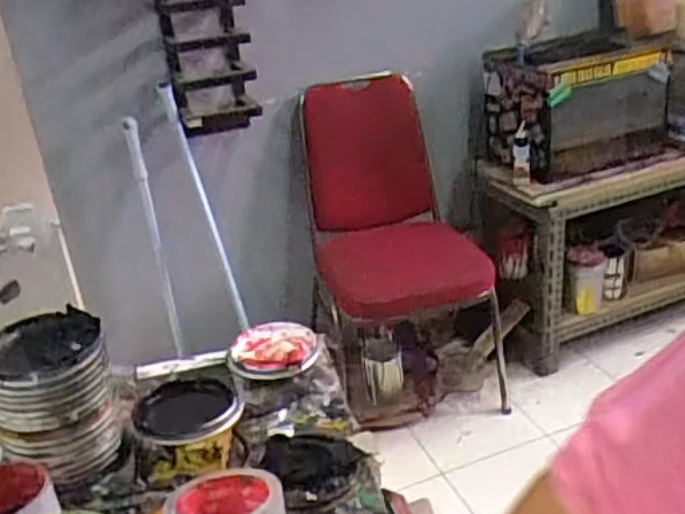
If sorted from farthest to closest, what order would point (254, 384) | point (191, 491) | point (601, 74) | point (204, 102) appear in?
point (601, 74)
point (204, 102)
point (254, 384)
point (191, 491)

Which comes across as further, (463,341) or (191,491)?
(463,341)

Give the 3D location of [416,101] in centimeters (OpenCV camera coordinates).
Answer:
(23.1, -48.4, 236.6)

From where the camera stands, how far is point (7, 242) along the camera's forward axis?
2.388 feet

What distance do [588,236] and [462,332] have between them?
17.87 inches

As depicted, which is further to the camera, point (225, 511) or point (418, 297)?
point (418, 297)

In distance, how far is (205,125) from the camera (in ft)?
6.369

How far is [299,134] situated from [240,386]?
1.443 m

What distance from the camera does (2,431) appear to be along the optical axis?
66.2 centimetres

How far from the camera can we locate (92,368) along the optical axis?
674 mm

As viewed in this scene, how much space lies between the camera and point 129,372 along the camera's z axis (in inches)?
35.06

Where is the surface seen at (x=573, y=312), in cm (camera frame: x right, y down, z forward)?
(67.9, 16.3, 222.4)

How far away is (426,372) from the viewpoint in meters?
2.216

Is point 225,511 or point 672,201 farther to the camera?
point 672,201

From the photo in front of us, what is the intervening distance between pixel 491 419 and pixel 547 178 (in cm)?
69.6

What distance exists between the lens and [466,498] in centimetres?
186.7

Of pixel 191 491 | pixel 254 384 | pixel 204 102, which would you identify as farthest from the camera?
pixel 204 102

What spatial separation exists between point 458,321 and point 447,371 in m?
0.150

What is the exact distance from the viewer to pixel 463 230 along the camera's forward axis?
2103 millimetres

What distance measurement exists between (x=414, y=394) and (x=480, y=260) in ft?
1.430

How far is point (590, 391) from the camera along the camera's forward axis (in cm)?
216.8

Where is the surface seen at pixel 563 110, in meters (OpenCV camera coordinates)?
(0.608, -0.402, 2.075)

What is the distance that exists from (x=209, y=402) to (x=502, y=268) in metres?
1.629
